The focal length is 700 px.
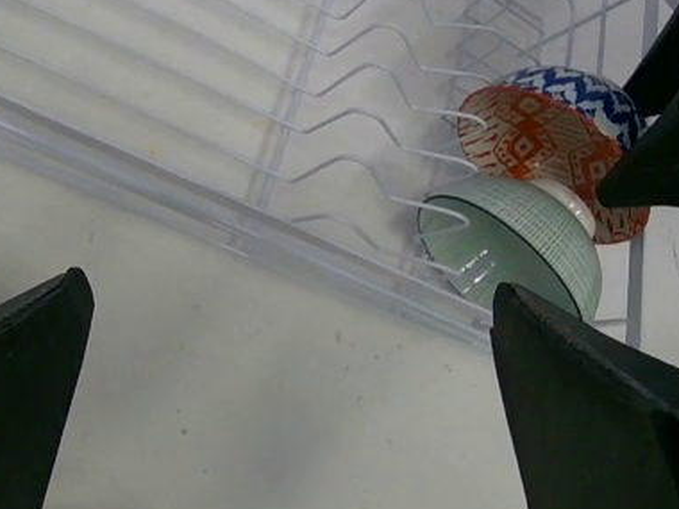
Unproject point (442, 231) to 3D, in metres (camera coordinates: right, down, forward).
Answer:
(0.057, -0.013, 0.394)

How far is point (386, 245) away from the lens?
0.45 metres

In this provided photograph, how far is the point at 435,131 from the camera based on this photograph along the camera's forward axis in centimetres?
48.8

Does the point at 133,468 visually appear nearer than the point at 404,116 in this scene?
Yes

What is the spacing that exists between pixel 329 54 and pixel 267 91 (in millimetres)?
57

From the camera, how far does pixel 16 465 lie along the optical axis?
115 millimetres

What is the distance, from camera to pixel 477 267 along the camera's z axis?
38.7cm

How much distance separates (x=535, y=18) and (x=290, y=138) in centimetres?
26.3

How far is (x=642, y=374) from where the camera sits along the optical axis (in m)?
0.10

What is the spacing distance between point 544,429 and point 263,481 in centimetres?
28.3

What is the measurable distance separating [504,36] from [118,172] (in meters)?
0.33

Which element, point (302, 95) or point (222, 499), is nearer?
point (222, 499)

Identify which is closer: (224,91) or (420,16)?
(224,91)

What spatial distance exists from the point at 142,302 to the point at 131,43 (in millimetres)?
152

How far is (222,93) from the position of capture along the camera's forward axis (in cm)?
41.6

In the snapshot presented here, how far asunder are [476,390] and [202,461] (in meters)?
0.18

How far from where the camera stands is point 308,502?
0.38m

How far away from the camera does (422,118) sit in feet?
1.59

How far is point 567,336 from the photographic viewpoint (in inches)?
4.34

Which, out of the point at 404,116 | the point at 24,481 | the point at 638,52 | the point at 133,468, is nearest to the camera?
the point at 24,481

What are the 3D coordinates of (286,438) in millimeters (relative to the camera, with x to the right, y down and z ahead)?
(-29, 100, 386)

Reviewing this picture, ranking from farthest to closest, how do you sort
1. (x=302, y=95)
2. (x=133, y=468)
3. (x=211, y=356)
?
(x=302, y=95), (x=211, y=356), (x=133, y=468)

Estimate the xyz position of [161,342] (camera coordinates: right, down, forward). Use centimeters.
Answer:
(-9.3, 4.5, 36.5)
